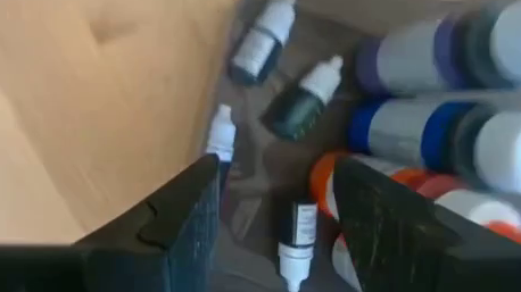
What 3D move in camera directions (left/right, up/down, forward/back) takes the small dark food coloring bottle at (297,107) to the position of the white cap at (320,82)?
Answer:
Right by 1.2 centimetres / up by 1.3 centimetres / forward by 0.3 centimetres.
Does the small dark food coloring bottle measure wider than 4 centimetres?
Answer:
No.
